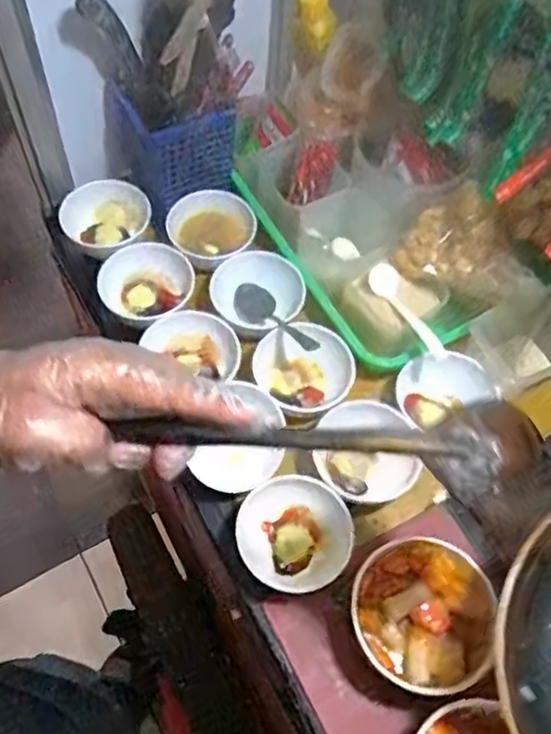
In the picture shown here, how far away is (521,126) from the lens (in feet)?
1.62

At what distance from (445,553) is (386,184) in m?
0.40

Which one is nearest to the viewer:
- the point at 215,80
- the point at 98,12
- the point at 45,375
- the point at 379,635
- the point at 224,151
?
the point at 45,375

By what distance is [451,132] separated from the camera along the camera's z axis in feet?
2.25

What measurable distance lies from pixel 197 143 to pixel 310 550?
0.43m

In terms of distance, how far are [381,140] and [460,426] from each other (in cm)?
46.0

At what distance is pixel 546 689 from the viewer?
0.41m

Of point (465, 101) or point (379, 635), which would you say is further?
point (465, 101)

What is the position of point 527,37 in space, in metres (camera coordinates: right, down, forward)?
(0.238, -0.311, 0.622)

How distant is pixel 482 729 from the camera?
45.7 centimetres

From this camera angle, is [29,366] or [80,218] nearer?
[29,366]

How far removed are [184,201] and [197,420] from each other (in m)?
0.41

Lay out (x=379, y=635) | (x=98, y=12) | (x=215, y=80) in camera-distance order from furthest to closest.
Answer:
(x=215, y=80)
(x=98, y=12)
(x=379, y=635)

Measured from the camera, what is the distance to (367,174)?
28.46 inches

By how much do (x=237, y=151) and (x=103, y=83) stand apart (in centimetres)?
15.2

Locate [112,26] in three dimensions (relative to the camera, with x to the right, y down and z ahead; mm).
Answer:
(-144, -300, 574)

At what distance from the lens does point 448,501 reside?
598 millimetres

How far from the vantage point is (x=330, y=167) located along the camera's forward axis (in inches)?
28.47

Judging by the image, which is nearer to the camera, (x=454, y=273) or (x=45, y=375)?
(x=45, y=375)

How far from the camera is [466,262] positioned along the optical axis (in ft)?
2.01

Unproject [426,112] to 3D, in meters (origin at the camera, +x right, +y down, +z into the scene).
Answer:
(0.157, -0.266, 0.685)

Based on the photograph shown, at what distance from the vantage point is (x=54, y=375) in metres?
0.32

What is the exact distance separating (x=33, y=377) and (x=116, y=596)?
103.5 centimetres
